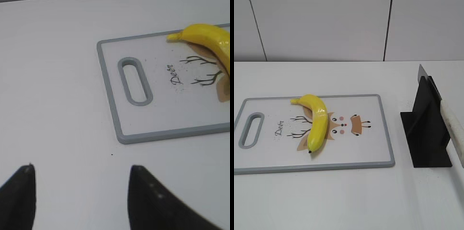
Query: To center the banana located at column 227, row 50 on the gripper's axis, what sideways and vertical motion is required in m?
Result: right: 0.23, up: 0.01
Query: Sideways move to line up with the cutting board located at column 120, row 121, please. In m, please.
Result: right: 0.06
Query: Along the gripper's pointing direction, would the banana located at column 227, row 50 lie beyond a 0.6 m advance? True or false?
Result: False
